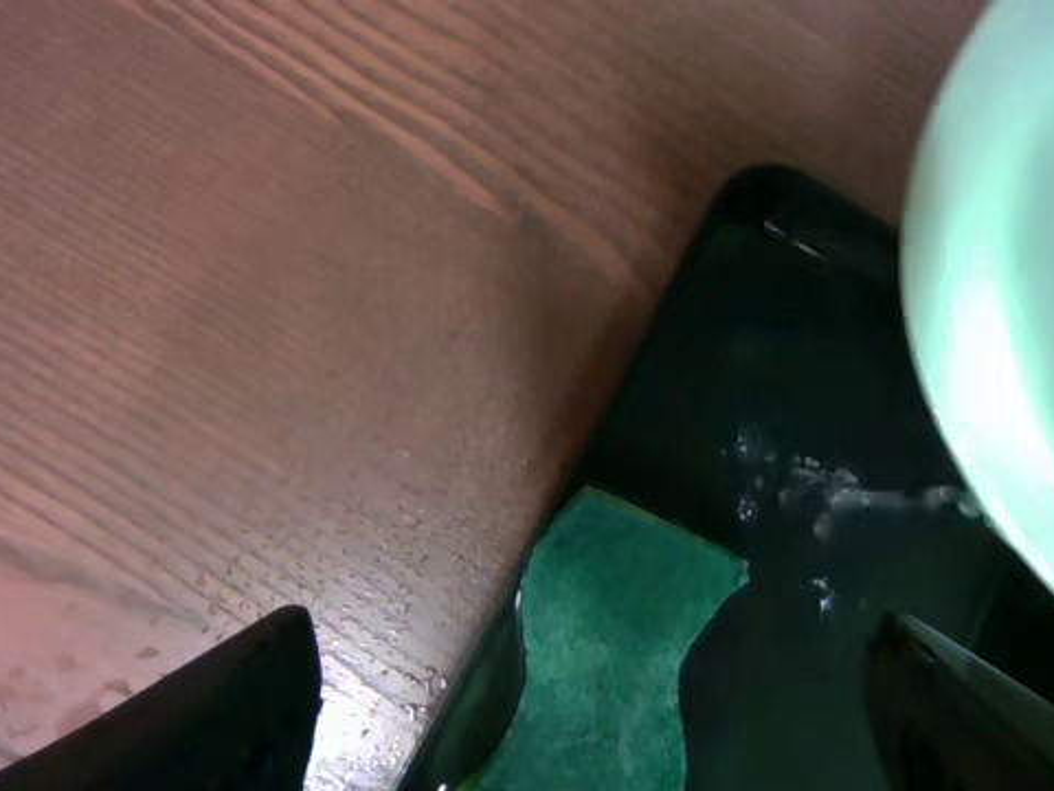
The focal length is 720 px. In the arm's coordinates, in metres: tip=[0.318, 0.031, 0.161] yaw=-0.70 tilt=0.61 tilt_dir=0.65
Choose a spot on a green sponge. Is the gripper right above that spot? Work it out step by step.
Green sponge: pixel (611, 640)
Where the gripper would land: (522, 556)
Error right in the picture ≈ 0.029 m
Error up in the picture ≈ -0.027 m
Picture right, in the arm's axes = (cos(yaw), sin(yaw)) = (cos(-0.70), sin(-0.70)) = (0.765, -0.644)
Picture up, in the arm's axes = (-sin(yaw), cos(yaw)) = (0.644, 0.765)
Move = error right * picture right + error up * picture up = 0.029 * (0.765, -0.644) + (-0.027) * (0.644, 0.765) = (0.005, -0.039) m
New position = tip + move = (0.318, 0.031) + (0.005, -0.039) = (0.323, -0.008) m
Distance to move = sqrt(0.005^2 + (-0.039)^2) = 0.039 m
Lined up (within 0.02 m)? 0.039 >= 0.02, so no
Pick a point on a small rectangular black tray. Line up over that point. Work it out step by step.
Small rectangular black tray: pixel (765, 288)
Where the gripper would land: (522, 556)
Error right in the picture ≈ 0.094 m
Error up in the picture ≈ 0.103 m
Picture right, in the arm's axes = (cos(yaw), sin(yaw)) = (cos(-0.70), sin(-0.70)) = (0.765, -0.644)
Picture up, in the arm's axes = (-sin(yaw), cos(yaw)) = (0.644, 0.765)
Move = error right * picture right + error up * picture up = 0.094 * (0.765, -0.644) + 0.103 * (0.644, 0.765) = (0.138, 0.018) m
New position = tip + move = (0.318, 0.031) + (0.138, 0.018) = (0.456, 0.049) m
Distance to move = sqrt(0.138^2 + 0.018^2) = 0.139 m
Lined up already (within 0.02 m)? 0.139 >= 0.02, so no
